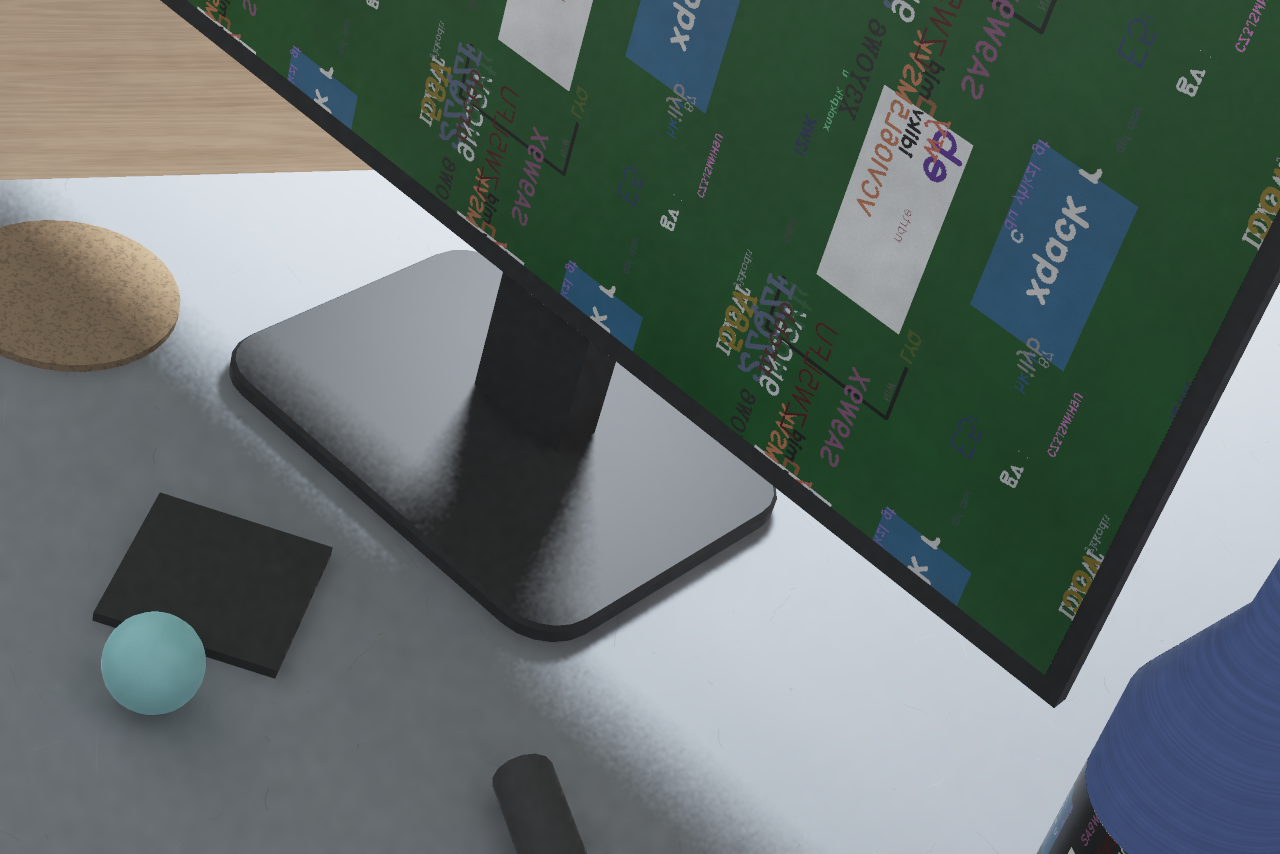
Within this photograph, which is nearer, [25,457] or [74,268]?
[25,457]

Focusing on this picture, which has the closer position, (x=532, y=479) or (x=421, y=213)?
(x=532, y=479)

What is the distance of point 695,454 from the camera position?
3.720 feet

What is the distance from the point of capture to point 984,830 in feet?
3.324

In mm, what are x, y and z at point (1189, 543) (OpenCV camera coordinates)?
(266, 56, 1188)

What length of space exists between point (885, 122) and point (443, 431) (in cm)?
29.3

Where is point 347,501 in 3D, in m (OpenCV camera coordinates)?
(-0.128, 0.033, 1.070)

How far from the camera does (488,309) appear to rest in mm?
1178

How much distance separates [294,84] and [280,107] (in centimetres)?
128.5

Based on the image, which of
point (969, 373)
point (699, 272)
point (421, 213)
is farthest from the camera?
point (421, 213)

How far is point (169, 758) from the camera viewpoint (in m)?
0.940

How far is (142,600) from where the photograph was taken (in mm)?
991

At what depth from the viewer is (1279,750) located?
2.552 feet

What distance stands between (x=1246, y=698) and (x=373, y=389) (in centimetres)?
47.3

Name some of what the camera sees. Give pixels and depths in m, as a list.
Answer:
- tile (218, 581): 1.009 m

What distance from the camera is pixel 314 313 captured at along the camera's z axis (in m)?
1.145

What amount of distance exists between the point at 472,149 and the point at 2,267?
0.770 ft

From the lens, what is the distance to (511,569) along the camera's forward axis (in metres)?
1.048
